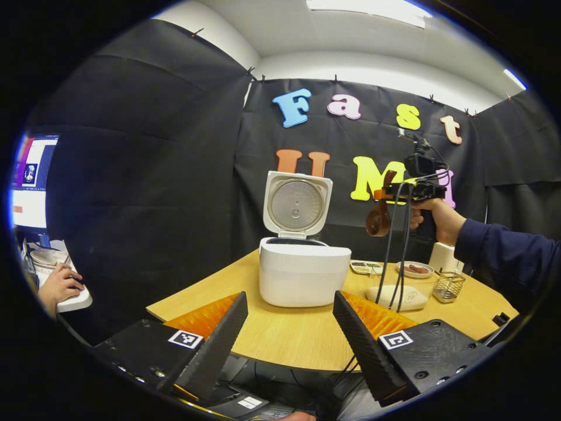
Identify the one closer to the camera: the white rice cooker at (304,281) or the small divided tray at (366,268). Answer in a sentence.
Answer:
In the comparison between the white rice cooker at (304,281) and the small divided tray at (366,268), the closer to the camera is the white rice cooker.
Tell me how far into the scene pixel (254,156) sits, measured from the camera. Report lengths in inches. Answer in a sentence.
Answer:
In this image, the depth of pixel (254,156) is roughly 41.2 in.
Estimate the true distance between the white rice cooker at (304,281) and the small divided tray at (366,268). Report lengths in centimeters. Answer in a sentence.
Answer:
The white rice cooker at (304,281) and the small divided tray at (366,268) sit about 45.8 cm from each other.
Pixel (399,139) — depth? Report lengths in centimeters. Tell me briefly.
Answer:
The z-distance from the camera to pixel (399,139) is 88.8 cm.
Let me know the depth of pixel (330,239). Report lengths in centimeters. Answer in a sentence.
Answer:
Seen from the camera, pixel (330,239) lies at a depth of 98.8 cm.
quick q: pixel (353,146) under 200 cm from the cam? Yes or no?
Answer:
yes
